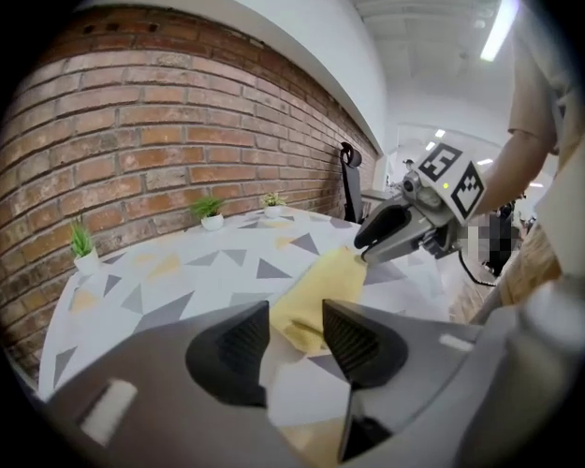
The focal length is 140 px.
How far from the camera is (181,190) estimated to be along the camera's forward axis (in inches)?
12.92

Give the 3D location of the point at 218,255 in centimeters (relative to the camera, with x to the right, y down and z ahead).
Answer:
(-15.0, 4.5, 26.5)

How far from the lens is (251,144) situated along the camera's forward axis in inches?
17.63

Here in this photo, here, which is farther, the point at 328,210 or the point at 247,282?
the point at 328,210

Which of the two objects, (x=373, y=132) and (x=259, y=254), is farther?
(x=373, y=132)

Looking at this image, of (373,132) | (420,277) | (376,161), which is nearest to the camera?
(420,277)

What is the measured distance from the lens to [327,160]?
0.867m

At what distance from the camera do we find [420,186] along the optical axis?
0.473 feet

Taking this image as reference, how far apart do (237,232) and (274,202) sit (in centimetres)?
17.3

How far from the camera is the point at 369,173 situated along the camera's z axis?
189.0cm

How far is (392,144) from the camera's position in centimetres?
193.9

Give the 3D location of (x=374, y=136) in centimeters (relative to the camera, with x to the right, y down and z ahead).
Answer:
(90.1, -108.2, 121.9)

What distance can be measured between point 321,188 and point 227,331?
37.63 inches

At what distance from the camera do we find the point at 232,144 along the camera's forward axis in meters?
0.398

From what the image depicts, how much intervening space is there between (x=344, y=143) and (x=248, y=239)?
0.913m

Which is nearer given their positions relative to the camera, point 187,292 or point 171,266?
point 187,292

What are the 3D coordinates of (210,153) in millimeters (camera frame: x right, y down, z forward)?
(-249, -243, 355)

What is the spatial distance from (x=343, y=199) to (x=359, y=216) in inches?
15.45

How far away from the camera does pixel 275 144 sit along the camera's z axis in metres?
0.527

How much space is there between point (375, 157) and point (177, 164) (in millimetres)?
2689

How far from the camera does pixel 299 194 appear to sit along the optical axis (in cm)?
75.2

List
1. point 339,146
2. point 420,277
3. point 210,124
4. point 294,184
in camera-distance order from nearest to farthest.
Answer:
point 420,277 → point 210,124 → point 294,184 → point 339,146

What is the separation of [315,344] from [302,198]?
0.741 metres
